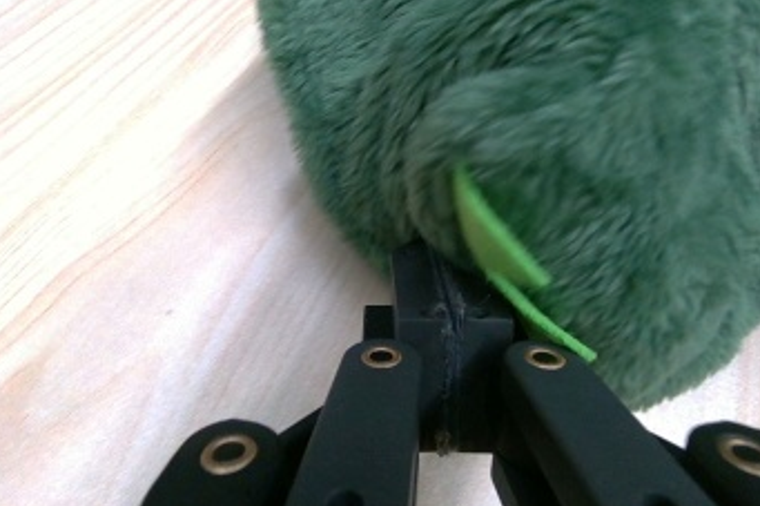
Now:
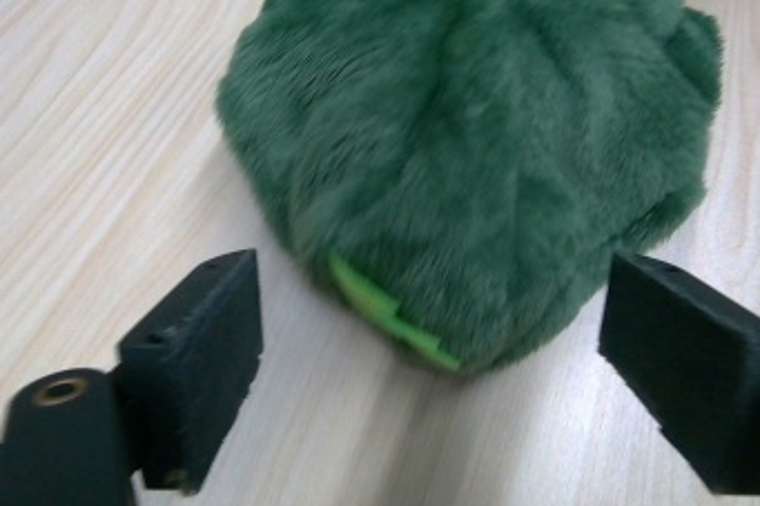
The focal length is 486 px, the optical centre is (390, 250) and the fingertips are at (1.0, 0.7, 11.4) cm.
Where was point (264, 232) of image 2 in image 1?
[295, 189]
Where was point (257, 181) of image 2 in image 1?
[301, 111]
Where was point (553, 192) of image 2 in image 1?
[743, 172]
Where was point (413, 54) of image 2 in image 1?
out of view
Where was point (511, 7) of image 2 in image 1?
out of view
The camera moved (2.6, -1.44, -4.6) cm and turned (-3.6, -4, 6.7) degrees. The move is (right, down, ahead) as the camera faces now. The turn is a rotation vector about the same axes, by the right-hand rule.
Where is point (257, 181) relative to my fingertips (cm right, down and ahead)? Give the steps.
Same point in image 1: (301, 111)
Lens distortion: small
Without the rotation = (301, 111) rotated by (3.6, 4, -6.7) degrees = (317, 89)
Disparity in y = 89 - 181 = -92 px
Pixels from centre = 89 - 250 = -161 px
Depth = (focal length * move down - pixels from centre * move ahead) / disparity = (486 * (-1.44) - (-161) * (-4.6)) / (-92) = (-699.84 - 740.6) / (-92) = -1440.44 / (-92) = 15.7 cm
Right of the camera = (x - centre x) * depth / focal length = (257 - 390) * 15.7 / 486 = -4.3 cm
Down from the camera = (y - centre y) * depth / focal length = (181 - 250) * 15.7 / 486 = -2.2 cm
From the fingertips = (right, down, depth) - fingertips = (-4.3, -2.2, 15.7) - (1.0, 0.7, 11.4) = (-5.3, -2.9, 4.3) cm
Is that point where the fingertips would close? no
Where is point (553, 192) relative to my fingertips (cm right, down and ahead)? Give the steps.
Same point in image 1: (743, 172)
Lens distortion: small
Without the rotation = (743, 172) rotated by (3.6, 4, -6.7) degrees = (789, 89)
Disparity in x = 789 - 553 = 236 px
Pixels from centre = 789 - 390 = 399 px
Depth = (focal length * move right - pixels from centre * move ahead) / disparity = (486 * 2.6 - 399 * (-4.6)) / 236 = (1263.6 - (-1835.4)) / 236 = 3099 / 236 = 13.1 cm
Right of the camera = (x - centre x) * depth / focal length = (553 - 390) * 13.1 / 486 = 4.4 cm
Down from the camera = (y - centre y) * depth / focal length = (192 - 250) * 13.1 / 486 = -1.6 cm
From the fingertips = (right, down, depth) - fingertips = (4.4, -1.6, 13.1) - (1.0, 0.7, 11.4) = (3.4, -2.3, 1.7) cm
Is that point where the fingertips would close? no
